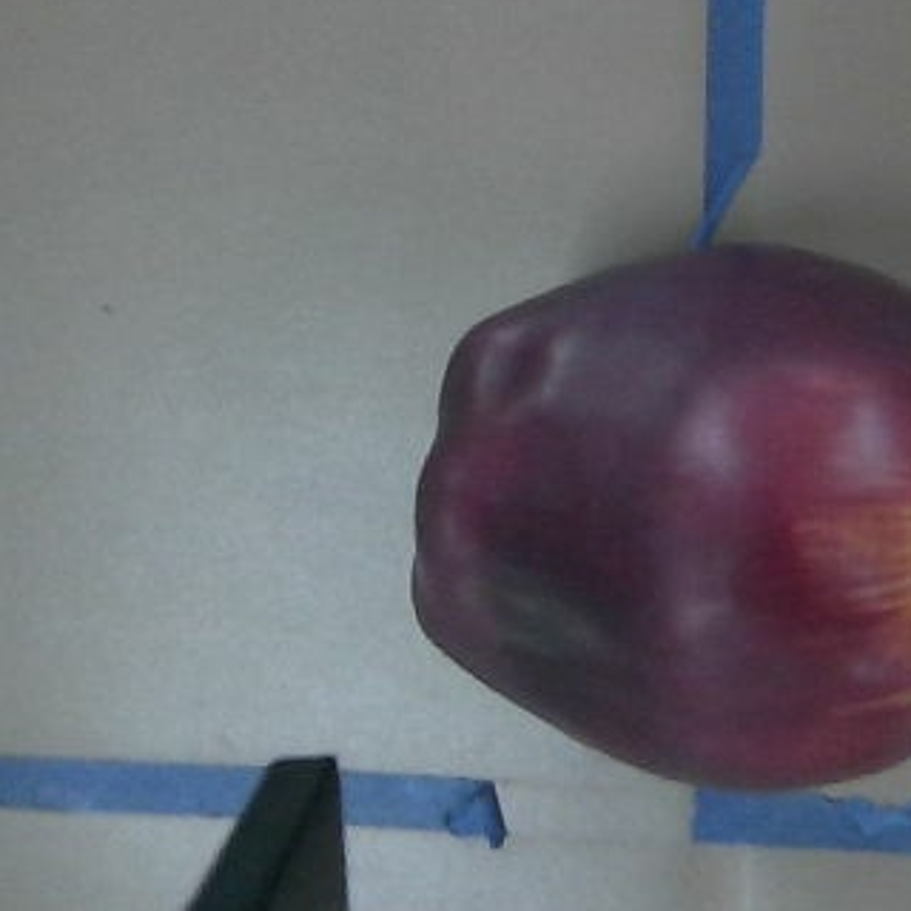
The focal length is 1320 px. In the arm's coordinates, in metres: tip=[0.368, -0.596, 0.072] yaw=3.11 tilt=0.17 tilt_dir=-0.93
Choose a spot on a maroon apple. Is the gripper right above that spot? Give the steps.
Maroon apple: pixel (704, 528)
Spot straight below the gripper: (743, 734)
Error right in the image ≈ -0.005 m
Error up in the image ≈ 0.029 m
Image right, in the arm's axes = (cos(yaw), sin(yaw)) = (cos(3.11), sin(3.11)) = (-1.000, 0.032)
Image up, in the arm's axes = (-sin(yaw), cos(yaw)) = (-0.032, -1.000)
Move = error right × image right + error up × image up = -0.005 × (-1.000, 0.032) + 0.029 × (-0.032, -1.000) = (0.004, -0.029) m
Target = tip + move = (0.368, -0.596) + (0.004, -0.029) = (0.372, -0.625) m
Length of the move = √(0.004² + (-0.029)²) = 0.029 m
Lined up (within 0.02 m)? 0.029 ≥ 0.02, so no
